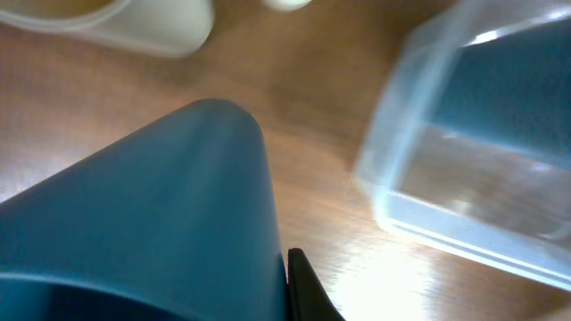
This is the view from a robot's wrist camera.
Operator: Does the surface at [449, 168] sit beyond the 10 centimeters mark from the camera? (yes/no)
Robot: Yes.
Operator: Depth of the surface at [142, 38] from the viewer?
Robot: 15.9 centimeters.
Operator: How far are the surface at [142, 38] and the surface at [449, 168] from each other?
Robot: 31.1 centimeters.
